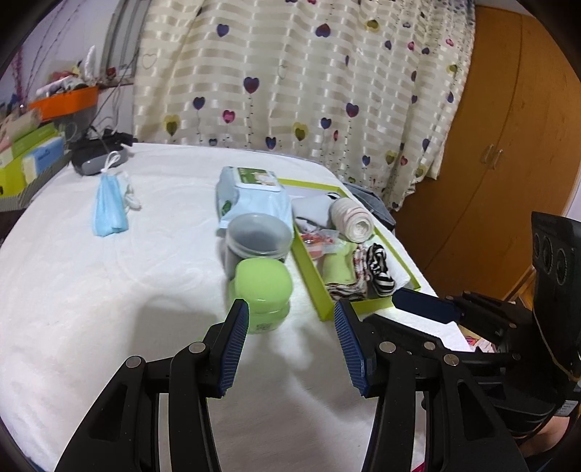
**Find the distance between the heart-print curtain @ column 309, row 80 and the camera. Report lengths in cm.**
64.6

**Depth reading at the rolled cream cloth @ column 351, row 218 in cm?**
28.5

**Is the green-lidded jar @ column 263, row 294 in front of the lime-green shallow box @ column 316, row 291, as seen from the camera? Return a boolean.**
True

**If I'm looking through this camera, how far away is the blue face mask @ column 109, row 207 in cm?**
22.5

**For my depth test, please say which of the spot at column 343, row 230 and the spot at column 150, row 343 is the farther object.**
spot at column 343, row 230

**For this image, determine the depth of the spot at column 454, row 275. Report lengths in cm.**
83.4

